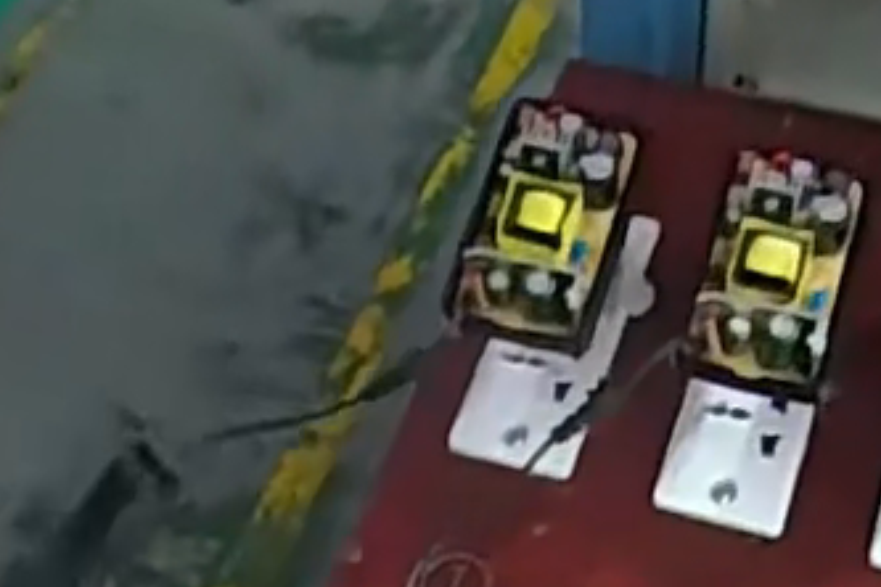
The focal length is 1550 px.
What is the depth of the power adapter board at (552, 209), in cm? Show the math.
Edge pixels: (579, 108), (510, 337)
True span ~ 7.5 cm
Span in the image = sqrt((579 - 510)**2 + (337 - 108)**2) = 239 px
Depth = focal length * true span / span in the image = 1550 * 7.5 / 239 = 48.6 cm
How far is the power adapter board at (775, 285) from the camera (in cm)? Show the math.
Edge pixels: (804, 155), (747, 382)
True span ~ 7.2 cm
Span in the image = sqrt((804 - 747)**2 + (382 - 155)**2) = 234 px
Depth = focal length * true span / span in the image = 1550 * 7.2 / 234 = 47.7 cm
